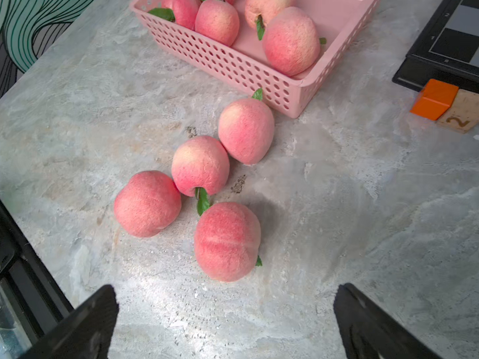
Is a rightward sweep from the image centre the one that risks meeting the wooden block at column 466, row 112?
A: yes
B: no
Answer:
A
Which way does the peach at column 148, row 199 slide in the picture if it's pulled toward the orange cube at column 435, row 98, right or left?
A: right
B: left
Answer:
A
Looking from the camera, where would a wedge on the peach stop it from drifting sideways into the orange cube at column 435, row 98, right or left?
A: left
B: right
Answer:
B
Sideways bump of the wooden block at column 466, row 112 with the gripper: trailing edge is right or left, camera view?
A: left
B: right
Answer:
A
